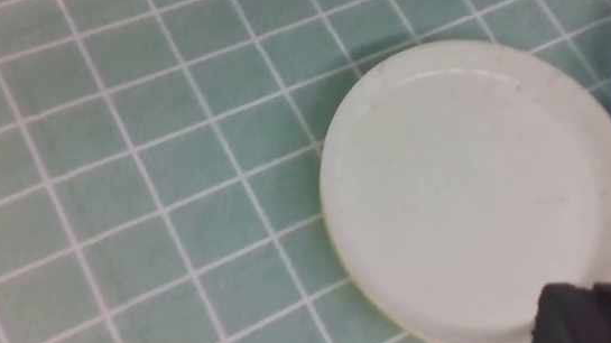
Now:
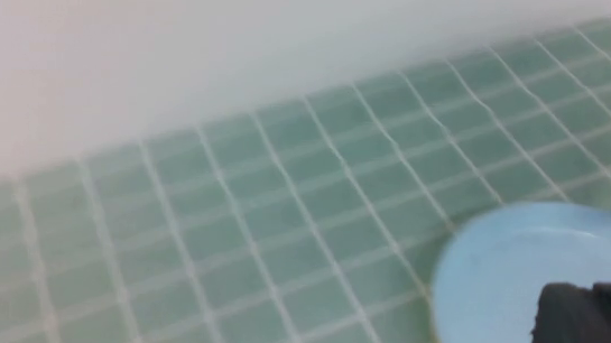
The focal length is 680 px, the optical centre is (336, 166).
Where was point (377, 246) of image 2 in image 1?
[263, 90]
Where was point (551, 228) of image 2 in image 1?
[467, 70]
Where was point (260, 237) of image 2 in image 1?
[115, 75]
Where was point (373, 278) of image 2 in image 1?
[258, 132]
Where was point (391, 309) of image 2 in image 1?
[279, 171]
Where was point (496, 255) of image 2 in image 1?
[402, 105]
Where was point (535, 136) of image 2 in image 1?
out of view
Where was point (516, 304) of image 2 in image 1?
[421, 166]
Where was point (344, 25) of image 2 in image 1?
out of view
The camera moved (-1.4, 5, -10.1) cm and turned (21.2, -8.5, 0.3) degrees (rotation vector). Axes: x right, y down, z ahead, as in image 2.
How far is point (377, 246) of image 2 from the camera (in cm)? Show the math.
In image 1: (263, 90)
Lens distortion: small
Without the rotation = (263, 90) rotated by (-21.2, 8.5, -0.3) degrees = (365, 346)
Parallax in y = 346 − 246 = 100 px
Pixels from centre = 346 − 166 = 180 px
Depth = (focal length × move down − pixels from centre × move ahead) ÷ parallax = (680 × 5 − 180 × (-10.1)) ÷ 100 = (3400 − (-1818)) ÷ 100 = 5218 ÷ 100 = 52.2 cm
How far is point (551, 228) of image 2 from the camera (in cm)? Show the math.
In image 1: (467, 70)
Lens distortion: small
Without the rotation = (467, 70) rotated by (-21.2, 8.5, -0.3) degrees = (580, 326)
Parallax in y = 326 − 228 = 98 px
Pixels from centre = 326 − 166 = 160 px
Depth = (focal length × move down − pixels from centre × move ahead) ÷ parallax = (680 × 5 − 160 × (-10.1)) ÷ 98 = (3400 − (-1616)) ÷ 98 = 5016 ÷ 98 = 51.2 cm
